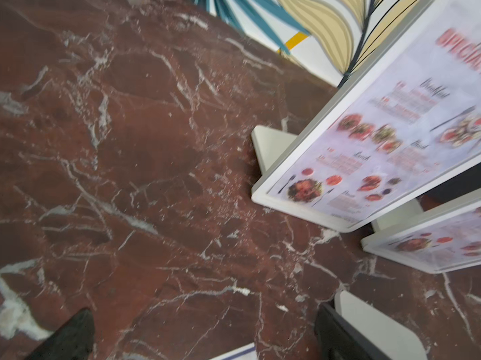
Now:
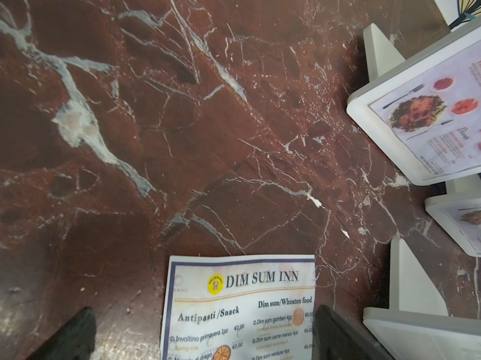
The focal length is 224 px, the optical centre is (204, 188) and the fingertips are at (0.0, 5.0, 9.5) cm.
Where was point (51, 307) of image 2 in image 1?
out of view
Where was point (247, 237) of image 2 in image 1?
[180, 353]
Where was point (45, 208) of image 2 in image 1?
out of view
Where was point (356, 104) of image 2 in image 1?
[257, 195]
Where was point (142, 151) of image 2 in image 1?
[69, 317]
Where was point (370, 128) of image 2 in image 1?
[280, 205]
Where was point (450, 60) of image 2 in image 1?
[300, 159]
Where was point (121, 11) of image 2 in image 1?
[40, 214]
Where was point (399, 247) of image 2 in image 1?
[341, 302]
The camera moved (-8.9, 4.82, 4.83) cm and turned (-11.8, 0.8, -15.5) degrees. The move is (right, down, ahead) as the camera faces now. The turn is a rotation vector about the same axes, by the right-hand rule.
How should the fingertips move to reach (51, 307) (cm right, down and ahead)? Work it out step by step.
Match in image 1: out of view, so can't triangulate
Depth by eye ≈ 11.8 cm
Right of the camera ≈ -8.1 cm
Down from the camera ≈ 5.9 cm
From the fingertips = (right, down, depth) - fingertips = (-8.1, 5.9, 11.8) - (0.0, 5.0, 9.5) = (-8.1, 0.9, 2.3) cm
Is that point where the fingertips would close? no
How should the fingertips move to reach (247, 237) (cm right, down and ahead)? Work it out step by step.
Match in image 1: (180, 353)
Lens distortion: small
With the camera's turn undone = (180, 353) rotated by (11.8, -0.8, 15.5) degrees = (147, 280)
Disparity in x = 147 - 247 = -100 px
Pixels from centre = 147 - 204 = -57 px
Depth = (focal length · move right - pixels from centre · move ahead) / disparity = (224 · (-8.9) - (-57) · 4.83) / (-100) = (-1993.6 - (-275.31)) / (-100) = -1718.29 / (-100) = 17.2 cm
Right of the camera ≈ 3.3 cm
Down from the camera ≈ 3.5 cm
From the fingertips = (right, down, depth) - fingertips = (3.3, 3.5, 17.2) - (0.0, 5.0, 9.5) = (3.3, -1.5, 7.7) cm
Is that point where the fingertips would close? no
